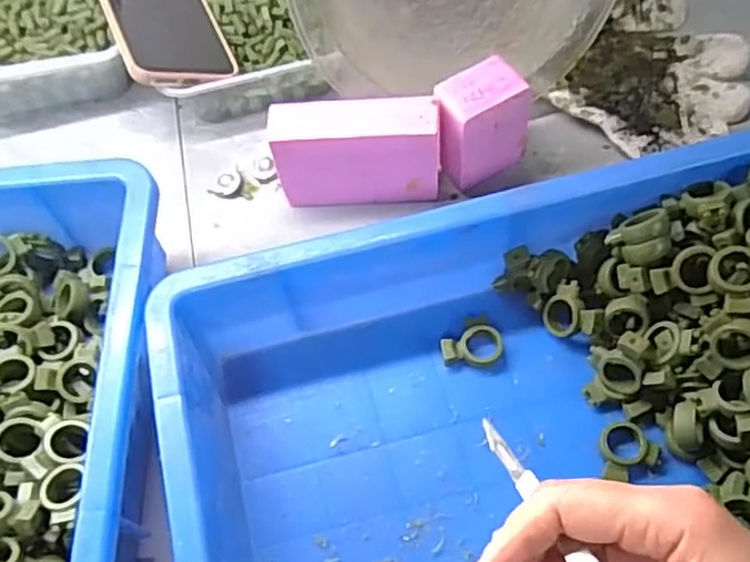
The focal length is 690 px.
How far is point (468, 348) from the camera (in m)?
0.42
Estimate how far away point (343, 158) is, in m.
0.45
